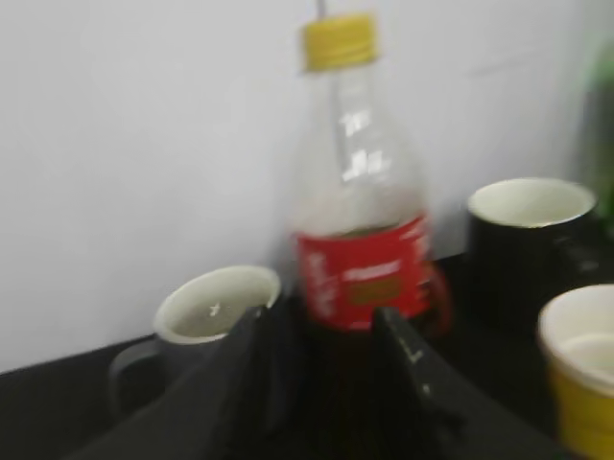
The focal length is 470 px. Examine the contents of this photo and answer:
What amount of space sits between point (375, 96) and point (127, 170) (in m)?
0.217

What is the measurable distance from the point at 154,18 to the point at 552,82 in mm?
365

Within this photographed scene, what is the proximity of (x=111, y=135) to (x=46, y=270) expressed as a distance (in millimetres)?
126

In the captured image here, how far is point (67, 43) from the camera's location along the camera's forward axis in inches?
13.26

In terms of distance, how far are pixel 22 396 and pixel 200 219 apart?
191 millimetres

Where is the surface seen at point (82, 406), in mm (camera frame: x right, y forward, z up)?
(-161, 342, -138)

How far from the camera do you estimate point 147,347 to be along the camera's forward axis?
0.389 meters

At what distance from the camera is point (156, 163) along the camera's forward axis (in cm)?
38.2

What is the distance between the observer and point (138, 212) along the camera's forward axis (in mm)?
392

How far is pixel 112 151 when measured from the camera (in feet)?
1.213

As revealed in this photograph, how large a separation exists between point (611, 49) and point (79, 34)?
481 millimetres

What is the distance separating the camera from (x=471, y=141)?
0.455 metres

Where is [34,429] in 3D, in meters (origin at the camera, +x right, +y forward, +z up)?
(-0.190, 0.331, -0.150)

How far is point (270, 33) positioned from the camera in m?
0.370

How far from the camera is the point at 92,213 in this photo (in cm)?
38.3

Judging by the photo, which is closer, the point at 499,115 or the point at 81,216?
the point at 81,216

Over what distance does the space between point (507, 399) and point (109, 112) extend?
33.6cm

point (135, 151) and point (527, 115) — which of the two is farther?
point (527, 115)

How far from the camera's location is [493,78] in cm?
43.9

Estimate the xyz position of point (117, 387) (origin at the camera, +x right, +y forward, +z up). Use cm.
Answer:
(-13.9, 34.9, -12.7)

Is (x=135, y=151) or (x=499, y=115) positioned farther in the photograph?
(x=499, y=115)
